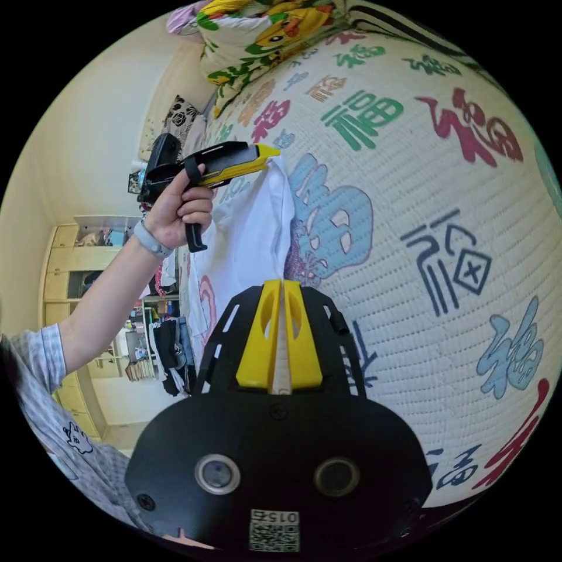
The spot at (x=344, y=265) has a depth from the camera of 145 millimetres.
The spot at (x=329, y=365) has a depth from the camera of 64 millimetres.
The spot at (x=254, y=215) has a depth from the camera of 243 millimetres.
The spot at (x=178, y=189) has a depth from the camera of 169 millimetres.
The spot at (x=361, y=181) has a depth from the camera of 127 millimetres.
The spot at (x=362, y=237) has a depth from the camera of 132 millimetres.
